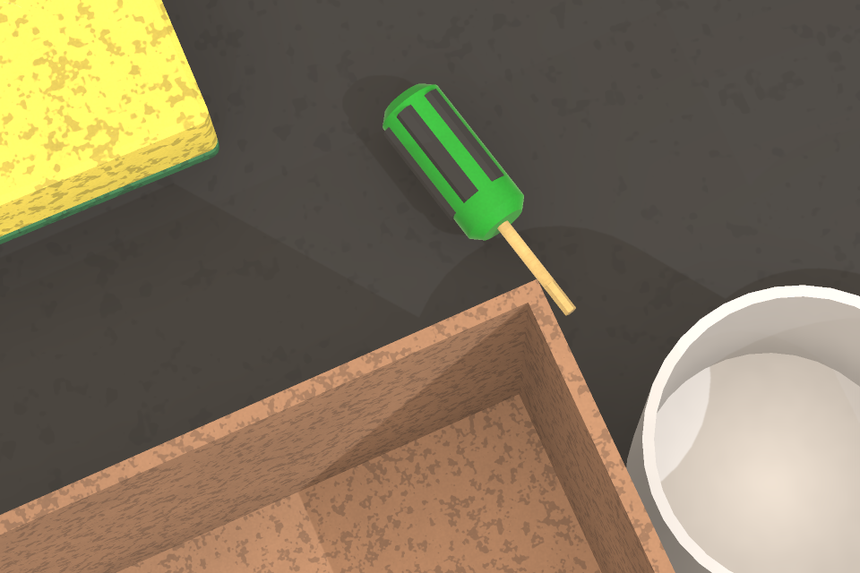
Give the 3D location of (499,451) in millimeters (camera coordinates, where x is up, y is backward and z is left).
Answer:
(-47, -724, -20)

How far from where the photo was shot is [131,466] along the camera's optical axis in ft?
1.99

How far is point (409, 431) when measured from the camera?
0.71 m

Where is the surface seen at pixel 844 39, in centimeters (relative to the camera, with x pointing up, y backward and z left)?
(7.2, -75.4, -12.2)

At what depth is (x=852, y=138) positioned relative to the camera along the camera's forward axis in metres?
0.75

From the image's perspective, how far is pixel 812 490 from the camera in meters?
0.72

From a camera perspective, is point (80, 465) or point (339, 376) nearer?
point (339, 376)

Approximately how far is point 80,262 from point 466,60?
0.417 feet

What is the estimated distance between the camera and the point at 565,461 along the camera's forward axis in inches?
26.93

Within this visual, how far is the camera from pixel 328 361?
734 millimetres

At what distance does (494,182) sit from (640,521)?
153mm

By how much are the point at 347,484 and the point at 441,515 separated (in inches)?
1.10

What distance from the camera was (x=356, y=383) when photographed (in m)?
0.62

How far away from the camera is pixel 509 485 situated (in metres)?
0.72

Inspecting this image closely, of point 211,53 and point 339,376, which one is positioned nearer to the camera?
point 339,376

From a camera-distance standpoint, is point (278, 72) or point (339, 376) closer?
point (339, 376)

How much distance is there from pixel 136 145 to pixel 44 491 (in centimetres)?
10.2

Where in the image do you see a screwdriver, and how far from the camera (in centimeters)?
(461, 172), 72.5 centimeters
